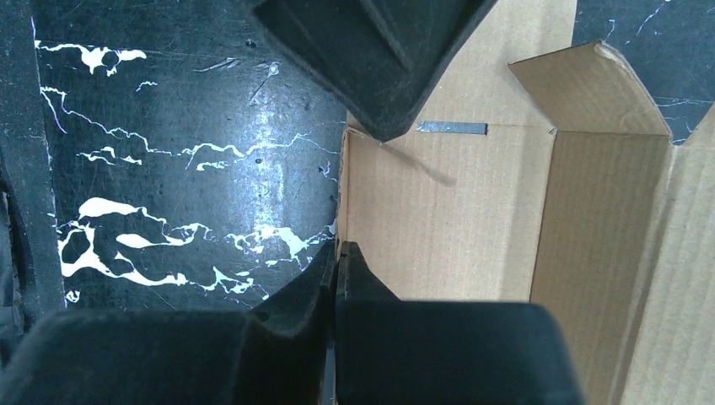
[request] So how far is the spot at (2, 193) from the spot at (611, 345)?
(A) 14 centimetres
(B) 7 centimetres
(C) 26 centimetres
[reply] C
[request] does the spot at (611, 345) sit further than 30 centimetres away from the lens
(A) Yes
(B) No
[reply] B
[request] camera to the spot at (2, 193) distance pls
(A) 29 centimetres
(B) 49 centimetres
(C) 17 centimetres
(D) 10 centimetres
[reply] C
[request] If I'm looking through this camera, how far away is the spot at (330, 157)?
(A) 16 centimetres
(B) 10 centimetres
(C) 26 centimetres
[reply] A
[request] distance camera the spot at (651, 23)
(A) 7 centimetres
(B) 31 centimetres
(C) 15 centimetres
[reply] C
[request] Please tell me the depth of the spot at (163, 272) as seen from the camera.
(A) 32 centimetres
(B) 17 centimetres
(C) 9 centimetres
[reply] B
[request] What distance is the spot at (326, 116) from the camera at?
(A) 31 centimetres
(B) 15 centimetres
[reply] B
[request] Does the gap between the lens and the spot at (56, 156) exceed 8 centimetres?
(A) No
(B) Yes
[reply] B
